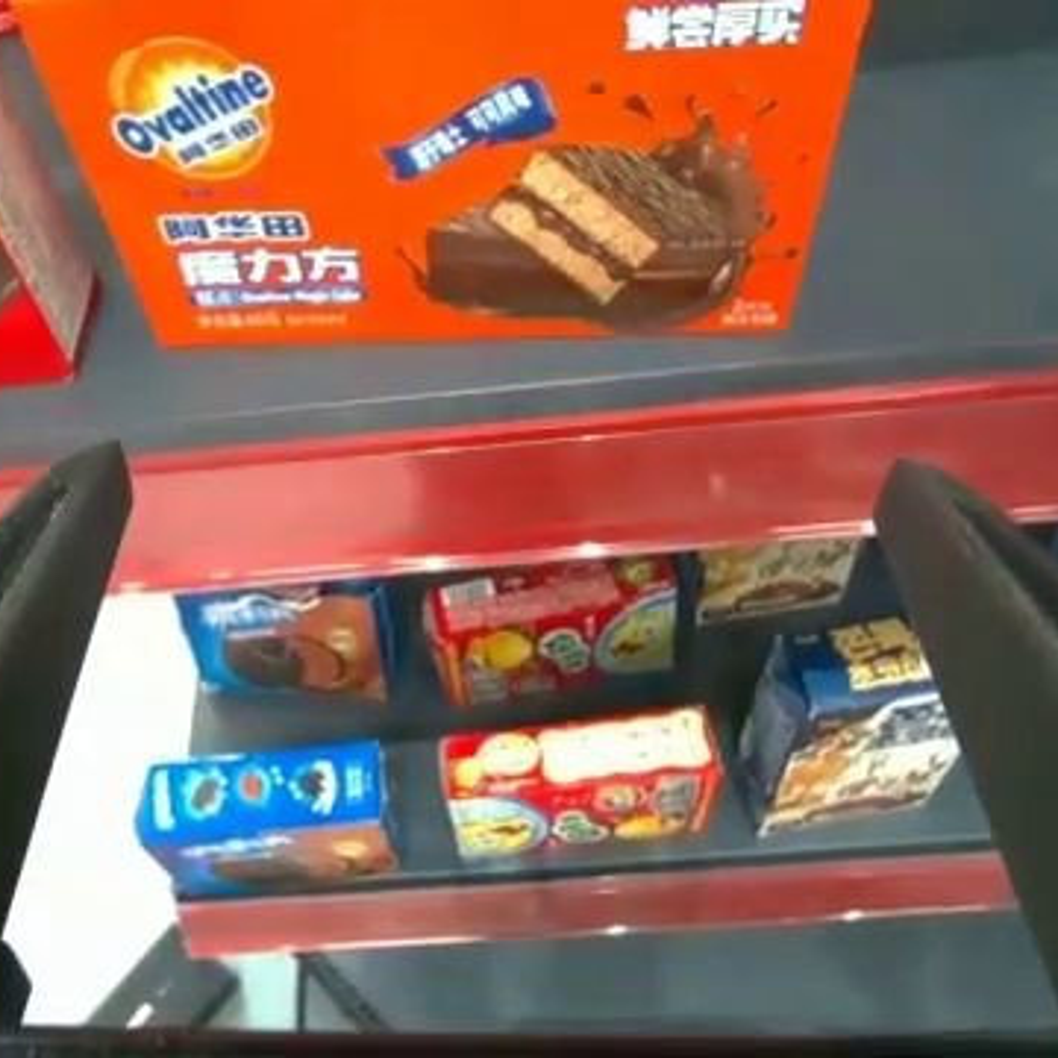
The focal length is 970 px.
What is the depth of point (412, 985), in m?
0.867
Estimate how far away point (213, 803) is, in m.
0.523
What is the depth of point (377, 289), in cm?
25.0
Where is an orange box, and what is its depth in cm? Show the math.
Pixel: (448, 166)
Edges: (86, 173), (824, 173)
Size in pixels = 824 - 86 = 738 px
Physical size ≈ 16.8 cm
Distance from the camera = focal length · physical size / size in pixels = 970 · 16.8 / 738 = 22.1 cm
